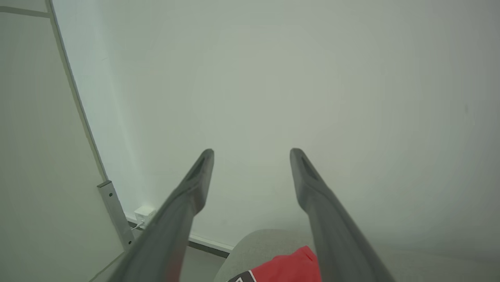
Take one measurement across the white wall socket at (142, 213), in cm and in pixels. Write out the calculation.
True size ≈ 8.0 cm
Edges: (137, 223), (148, 206)
Size in pixels = √((148 − 137)² + (223 − 206)²) = 20 px
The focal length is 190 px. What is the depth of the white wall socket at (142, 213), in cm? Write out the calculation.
Distance = focal length × true size ÷ size in pixels = 190 × 8.0 ÷ 20 = 76.0 cm
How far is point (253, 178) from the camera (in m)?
0.553
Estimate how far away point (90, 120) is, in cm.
61.4
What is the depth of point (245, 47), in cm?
46.1
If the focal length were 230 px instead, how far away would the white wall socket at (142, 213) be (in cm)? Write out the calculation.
Distance = focal length × true size ÷ size in pixels = 230 × 8.0 ÷ 20 = 92.0 cm
